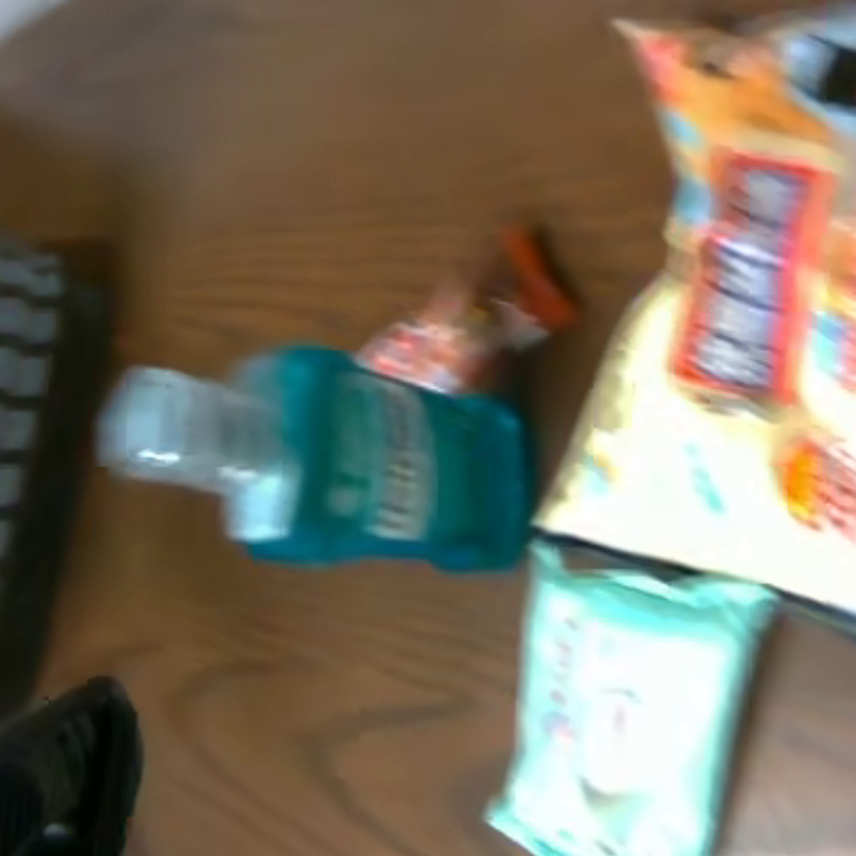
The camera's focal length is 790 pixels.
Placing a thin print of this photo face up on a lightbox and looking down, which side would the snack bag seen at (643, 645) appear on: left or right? Right
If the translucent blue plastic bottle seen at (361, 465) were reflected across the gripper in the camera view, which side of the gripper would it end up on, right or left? Right
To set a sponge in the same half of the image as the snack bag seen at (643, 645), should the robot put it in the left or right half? Right
